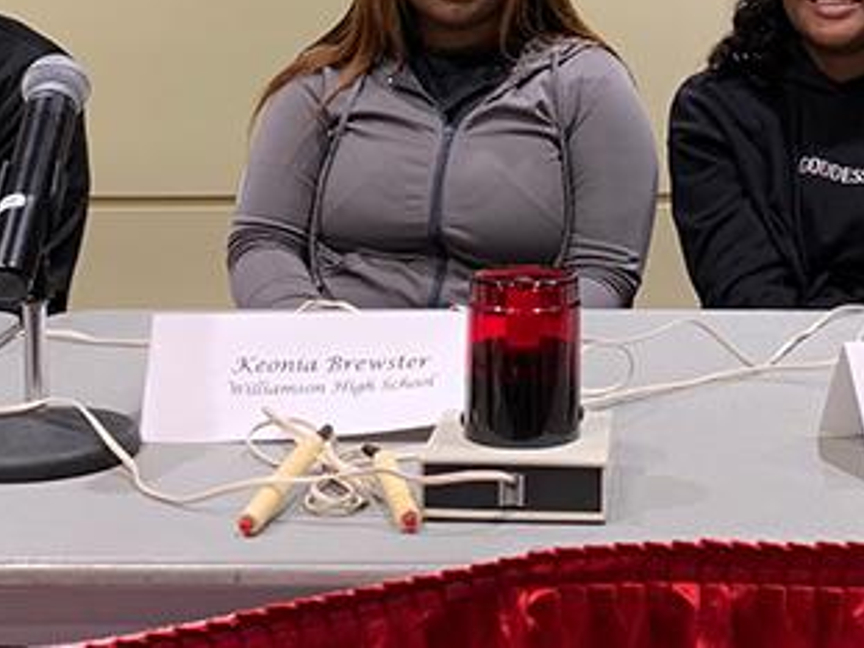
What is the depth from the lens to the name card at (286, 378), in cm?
105.6
